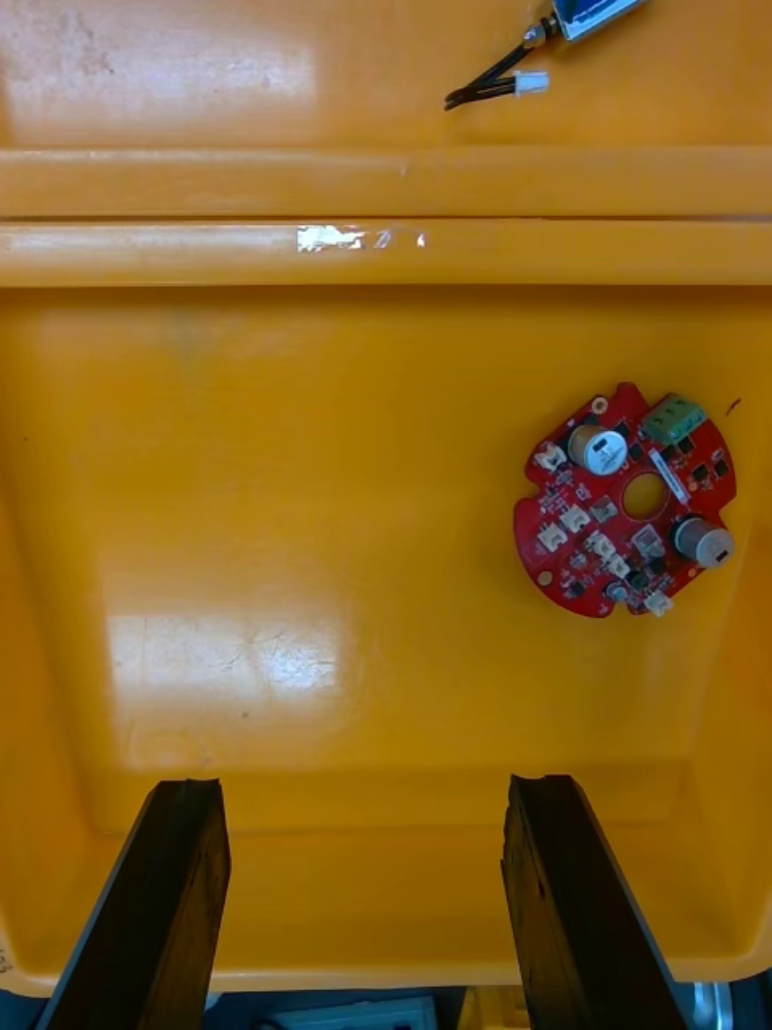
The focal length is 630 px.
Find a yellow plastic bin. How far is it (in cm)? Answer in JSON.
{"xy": [274, 383], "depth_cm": 23.1}
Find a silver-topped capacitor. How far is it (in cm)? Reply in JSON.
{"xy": [708, 544], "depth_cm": 23.7}
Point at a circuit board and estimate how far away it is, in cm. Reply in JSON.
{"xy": [579, 541], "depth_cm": 24.4}
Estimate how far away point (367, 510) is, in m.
0.252
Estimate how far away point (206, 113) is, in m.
0.198
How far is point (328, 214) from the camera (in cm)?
15.2
